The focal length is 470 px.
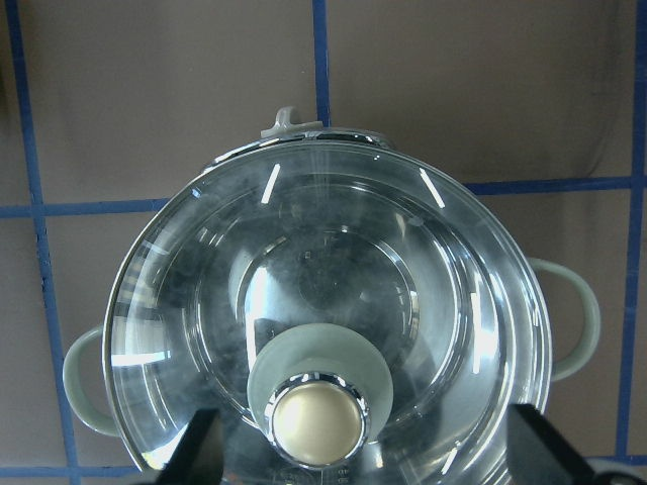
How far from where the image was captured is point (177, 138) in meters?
0.375

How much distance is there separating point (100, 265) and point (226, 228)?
0.181 m

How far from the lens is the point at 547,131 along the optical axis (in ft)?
1.188

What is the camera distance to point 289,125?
0.273 m

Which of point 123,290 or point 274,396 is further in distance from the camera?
point 123,290

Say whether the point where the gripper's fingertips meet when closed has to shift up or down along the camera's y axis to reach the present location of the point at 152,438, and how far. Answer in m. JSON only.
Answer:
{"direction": "down", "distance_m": 0.056}

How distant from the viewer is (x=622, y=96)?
356 mm

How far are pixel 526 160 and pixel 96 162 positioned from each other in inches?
13.57

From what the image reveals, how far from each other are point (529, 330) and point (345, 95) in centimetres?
21.9

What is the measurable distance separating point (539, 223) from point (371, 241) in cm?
16.2

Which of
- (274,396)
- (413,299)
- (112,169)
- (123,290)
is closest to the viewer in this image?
(274,396)

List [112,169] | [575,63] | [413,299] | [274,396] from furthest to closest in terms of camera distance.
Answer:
[112,169], [575,63], [413,299], [274,396]

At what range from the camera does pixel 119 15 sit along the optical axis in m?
0.363

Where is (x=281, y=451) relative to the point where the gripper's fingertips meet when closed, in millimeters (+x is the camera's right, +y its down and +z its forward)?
(-32, 32, 43)

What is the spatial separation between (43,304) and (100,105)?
0.178m

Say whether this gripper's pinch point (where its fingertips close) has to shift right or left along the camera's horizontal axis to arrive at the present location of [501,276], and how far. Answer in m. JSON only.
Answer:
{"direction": "right", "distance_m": 0.082}

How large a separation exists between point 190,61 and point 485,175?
249mm

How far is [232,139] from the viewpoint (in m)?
0.374

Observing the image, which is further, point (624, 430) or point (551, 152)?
point (624, 430)

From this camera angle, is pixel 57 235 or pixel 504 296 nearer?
pixel 504 296

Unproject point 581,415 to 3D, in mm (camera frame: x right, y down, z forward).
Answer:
(214, 150, 395)

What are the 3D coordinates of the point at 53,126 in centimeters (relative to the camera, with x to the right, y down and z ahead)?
(-22.5, -9.2, 37.8)

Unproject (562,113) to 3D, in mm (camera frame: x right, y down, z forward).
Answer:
(180, -97, 360)

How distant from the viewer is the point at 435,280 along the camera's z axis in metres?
0.290

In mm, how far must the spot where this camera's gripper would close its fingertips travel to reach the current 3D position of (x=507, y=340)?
136

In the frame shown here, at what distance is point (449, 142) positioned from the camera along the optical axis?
36.7 cm

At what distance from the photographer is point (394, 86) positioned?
14.26 inches
